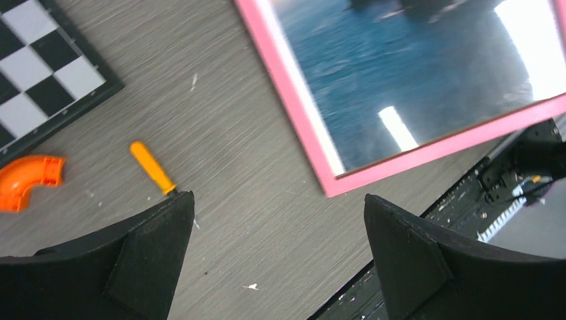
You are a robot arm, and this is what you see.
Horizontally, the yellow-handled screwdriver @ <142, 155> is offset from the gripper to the left.
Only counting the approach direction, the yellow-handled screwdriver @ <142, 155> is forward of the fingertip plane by 148 millimetres.
